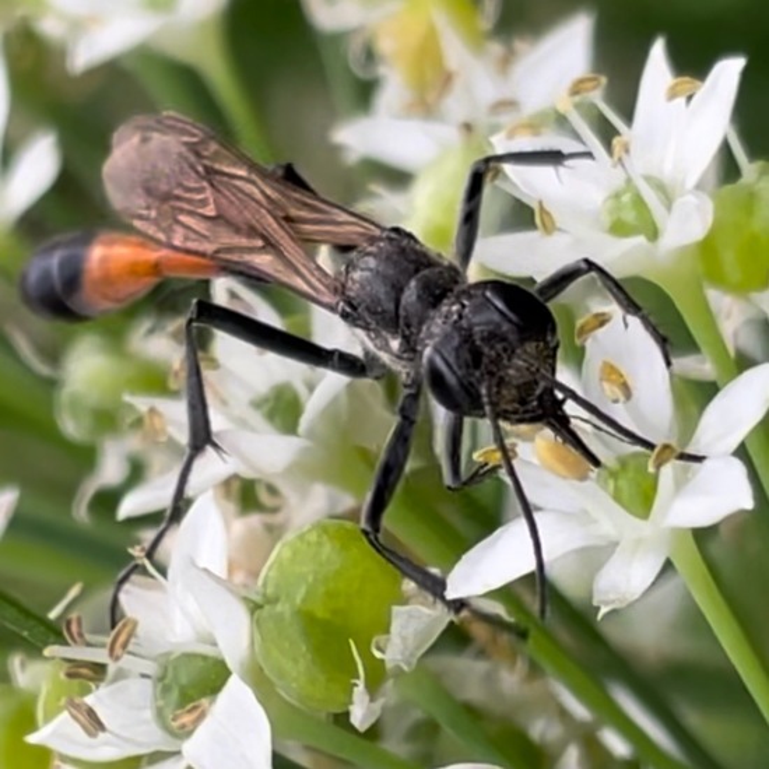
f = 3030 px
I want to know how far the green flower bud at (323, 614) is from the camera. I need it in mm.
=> 81
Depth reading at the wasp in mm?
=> 93
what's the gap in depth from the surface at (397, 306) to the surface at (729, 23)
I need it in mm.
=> 26
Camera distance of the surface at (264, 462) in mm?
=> 87
